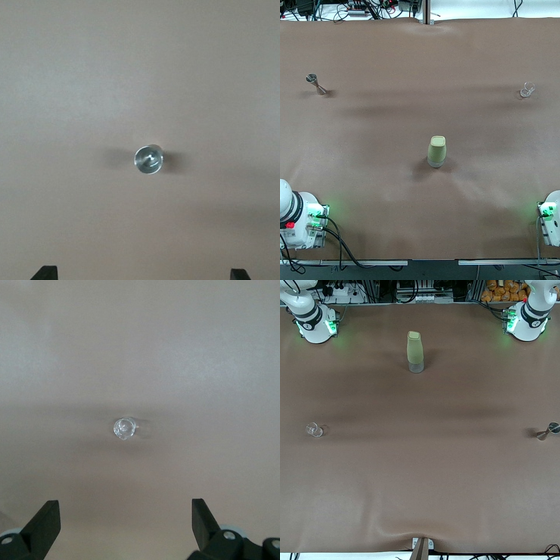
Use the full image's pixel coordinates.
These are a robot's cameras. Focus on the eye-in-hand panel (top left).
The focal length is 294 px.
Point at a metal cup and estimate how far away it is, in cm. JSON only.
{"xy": [148, 157], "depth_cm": 51.2}
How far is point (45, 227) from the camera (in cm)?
64.6
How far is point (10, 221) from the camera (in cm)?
64.6
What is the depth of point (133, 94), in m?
0.599
